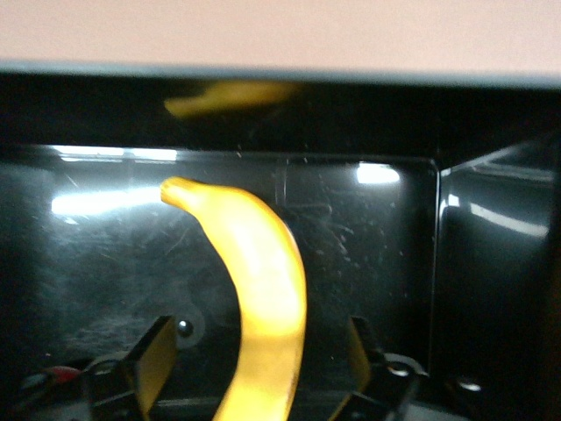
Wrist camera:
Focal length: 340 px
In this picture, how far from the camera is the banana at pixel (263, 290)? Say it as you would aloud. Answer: sixteen centimetres
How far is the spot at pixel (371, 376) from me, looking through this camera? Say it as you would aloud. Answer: eleven centimetres
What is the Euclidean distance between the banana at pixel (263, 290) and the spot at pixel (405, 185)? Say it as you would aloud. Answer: ten centimetres
